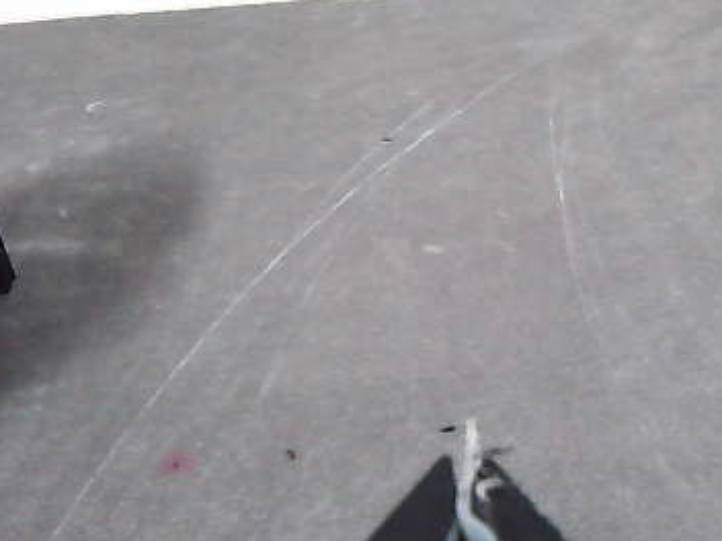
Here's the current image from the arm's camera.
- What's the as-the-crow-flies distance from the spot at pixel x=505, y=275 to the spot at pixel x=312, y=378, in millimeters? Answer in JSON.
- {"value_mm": 97}
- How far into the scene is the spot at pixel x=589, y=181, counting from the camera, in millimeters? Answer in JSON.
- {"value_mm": 447}
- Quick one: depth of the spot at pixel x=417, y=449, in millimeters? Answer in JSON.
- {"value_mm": 300}
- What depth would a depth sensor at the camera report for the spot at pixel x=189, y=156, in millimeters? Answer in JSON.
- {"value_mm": 509}
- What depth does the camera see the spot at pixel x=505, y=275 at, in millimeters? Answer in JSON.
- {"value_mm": 383}
